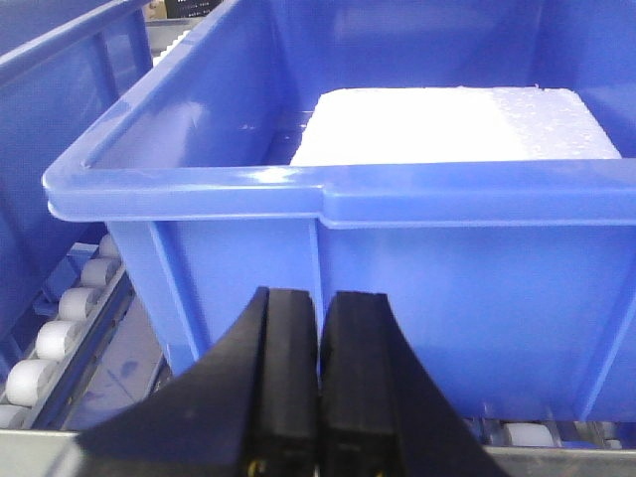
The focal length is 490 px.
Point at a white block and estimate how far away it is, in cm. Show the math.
Position in the image: (452, 123)
Endpoints: (305, 128), (596, 121)
Span in pixels = sqrt((596 - 305)^2 + (128 - 121)^2) = 291 px
Real span: about 24.0 cm
Depth = focal length * real span / span in pixels = 490 * 24.0 / 291 = 40.4 cm
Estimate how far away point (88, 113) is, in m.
0.453
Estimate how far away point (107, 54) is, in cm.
49.1
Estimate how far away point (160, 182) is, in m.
0.186
